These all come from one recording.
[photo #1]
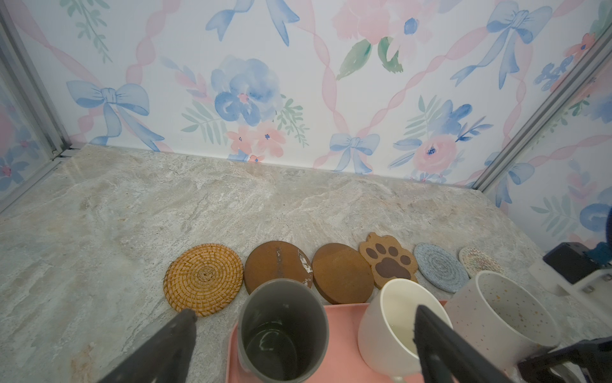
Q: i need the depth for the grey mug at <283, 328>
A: approx. 277 mm
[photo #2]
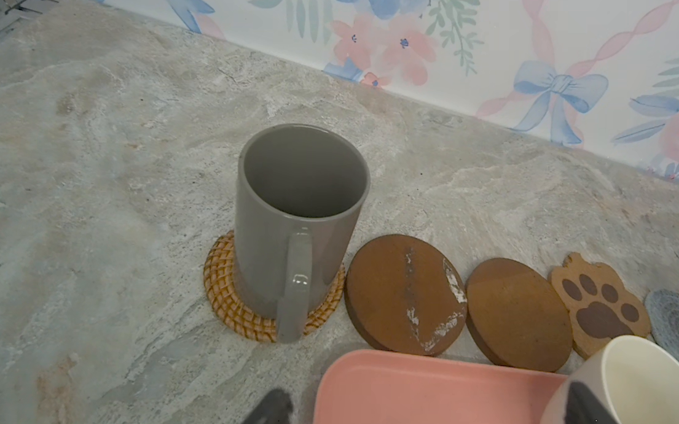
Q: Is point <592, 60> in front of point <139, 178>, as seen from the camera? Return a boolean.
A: false
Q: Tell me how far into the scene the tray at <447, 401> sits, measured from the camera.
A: approx. 317 mm
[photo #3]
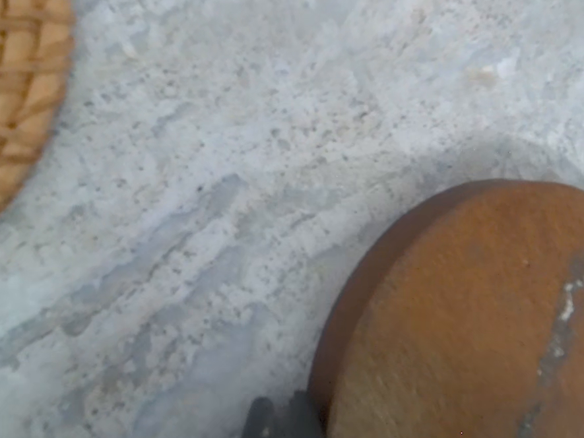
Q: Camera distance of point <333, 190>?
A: approx. 103 mm
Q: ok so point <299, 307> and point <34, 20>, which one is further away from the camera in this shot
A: point <299, 307>
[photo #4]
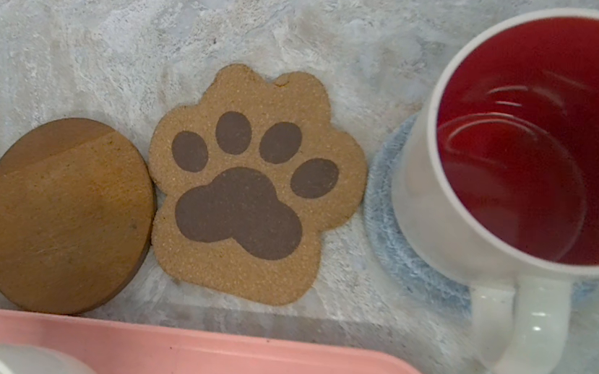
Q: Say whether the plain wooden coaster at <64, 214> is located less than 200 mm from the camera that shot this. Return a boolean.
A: false
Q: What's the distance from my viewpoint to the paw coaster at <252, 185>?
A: approx. 263 mm
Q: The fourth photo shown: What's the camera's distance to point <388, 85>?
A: approx. 284 mm
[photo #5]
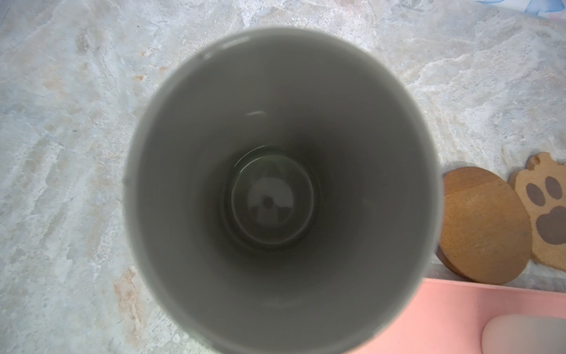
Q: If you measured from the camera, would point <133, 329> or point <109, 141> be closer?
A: point <133, 329>
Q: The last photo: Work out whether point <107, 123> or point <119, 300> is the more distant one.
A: point <107, 123>
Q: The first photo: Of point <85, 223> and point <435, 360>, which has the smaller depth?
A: point <435, 360>
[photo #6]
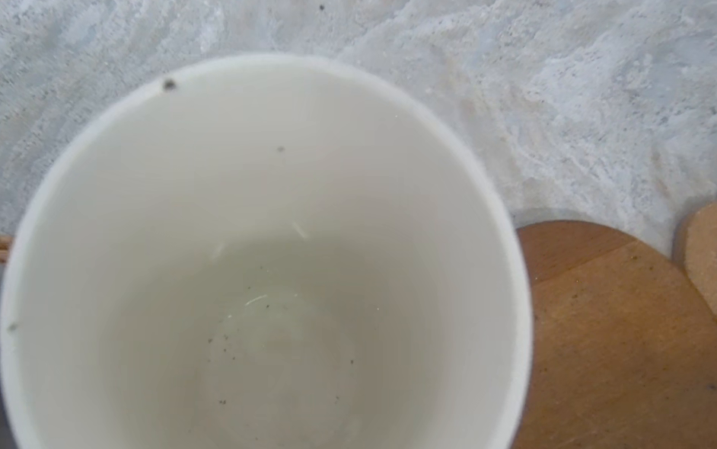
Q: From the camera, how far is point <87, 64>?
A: approx. 220 mm
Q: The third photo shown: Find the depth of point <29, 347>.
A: approx. 85 mm
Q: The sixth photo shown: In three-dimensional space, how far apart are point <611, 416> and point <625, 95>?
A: approx. 132 mm
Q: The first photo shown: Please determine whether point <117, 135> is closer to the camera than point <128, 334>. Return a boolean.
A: false
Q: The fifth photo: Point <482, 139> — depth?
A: approx. 234 mm
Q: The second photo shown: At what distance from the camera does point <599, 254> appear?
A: approx. 454 mm
